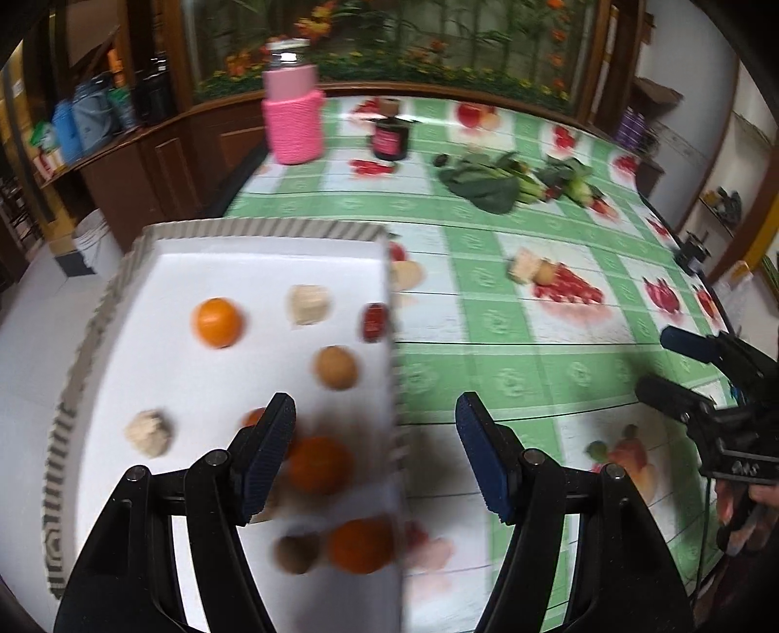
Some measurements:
Operator: What's smaller in real life, the dark small jar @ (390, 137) or the tan round fruit @ (336, 370)?
1) the dark small jar 2) the tan round fruit
Robot: 2
Operator: Please state whether the dark small jar is down or up from the tan round fruit @ (336, 370) in the image frame.
1) down 2) up
Robot: 2
Operator: Is the tan round fruit @ (336, 370) a place that the dark small jar reaches by moving closer to the camera or farther from the camera?
1) farther 2) closer
Robot: 2
